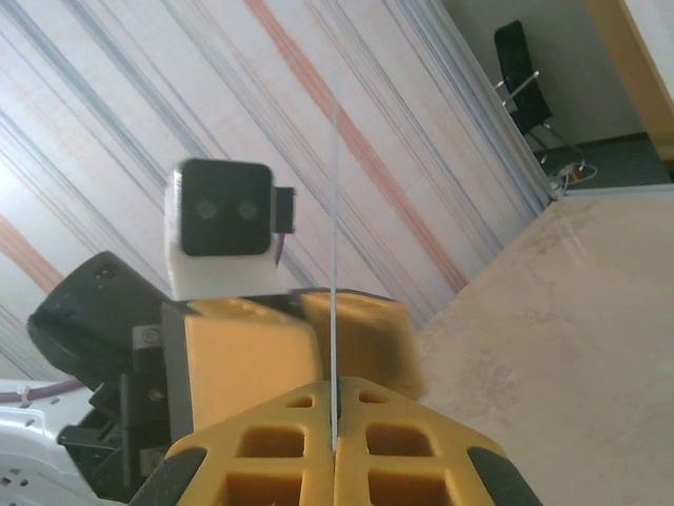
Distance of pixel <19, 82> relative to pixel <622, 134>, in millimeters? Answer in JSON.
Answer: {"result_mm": 2952}
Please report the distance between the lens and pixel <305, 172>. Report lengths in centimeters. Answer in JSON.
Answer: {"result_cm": 71.7}
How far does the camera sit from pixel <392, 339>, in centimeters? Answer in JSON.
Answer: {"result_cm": 12.9}
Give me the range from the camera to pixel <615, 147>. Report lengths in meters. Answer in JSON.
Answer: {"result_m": 2.610}
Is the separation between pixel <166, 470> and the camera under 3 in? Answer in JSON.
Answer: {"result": true}
